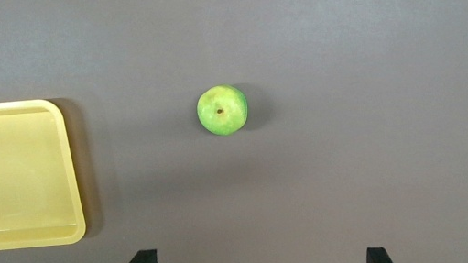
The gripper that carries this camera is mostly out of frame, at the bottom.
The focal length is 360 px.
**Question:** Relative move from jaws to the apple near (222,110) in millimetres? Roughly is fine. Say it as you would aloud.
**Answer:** Left: eighty-four millimetres, then up: thirty-nine millimetres, then forward: three hundred ninety-four millimetres.

